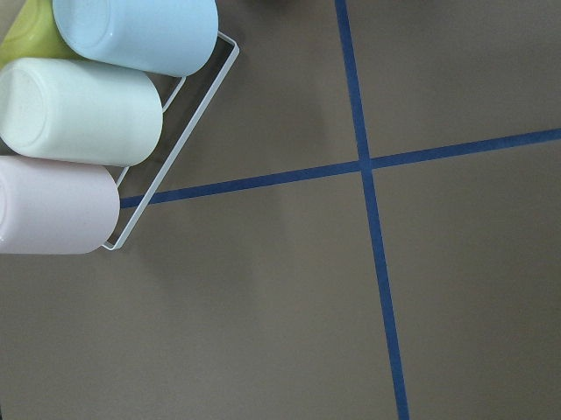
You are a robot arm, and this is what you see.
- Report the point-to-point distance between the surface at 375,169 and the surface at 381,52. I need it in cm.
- about 10.8 cm
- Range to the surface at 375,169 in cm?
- about 37.9 cm
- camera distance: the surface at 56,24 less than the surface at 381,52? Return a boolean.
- true
